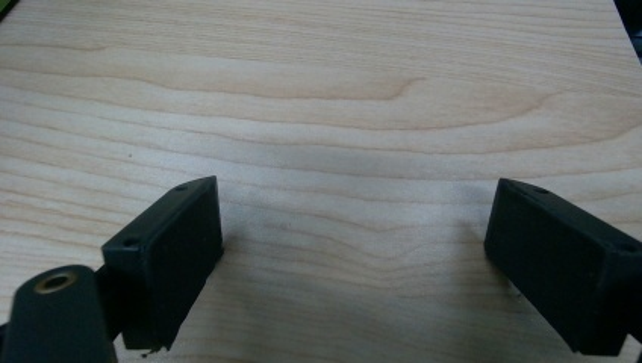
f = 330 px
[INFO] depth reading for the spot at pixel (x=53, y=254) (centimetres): 10.0
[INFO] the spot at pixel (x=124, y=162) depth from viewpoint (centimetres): 11.5
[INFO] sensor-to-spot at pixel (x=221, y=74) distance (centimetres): 13.4
